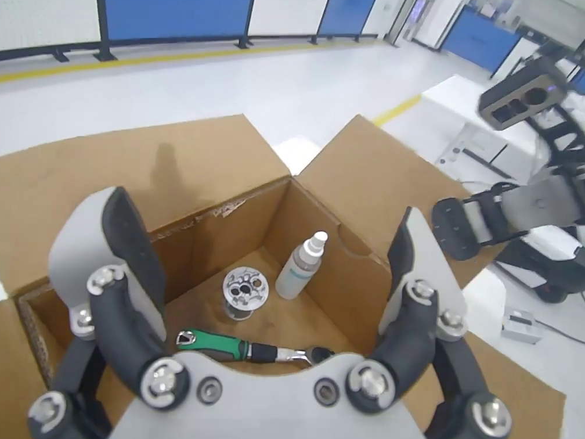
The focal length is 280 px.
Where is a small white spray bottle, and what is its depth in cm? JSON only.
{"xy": [299, 266], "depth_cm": 35.3}
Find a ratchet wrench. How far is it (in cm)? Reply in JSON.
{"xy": [233, 348], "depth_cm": 32.8}
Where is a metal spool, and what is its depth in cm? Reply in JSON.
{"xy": [244, 291], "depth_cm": 35.2}
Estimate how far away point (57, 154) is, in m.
0.249
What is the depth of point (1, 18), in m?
1.459
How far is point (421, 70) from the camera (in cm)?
427.5
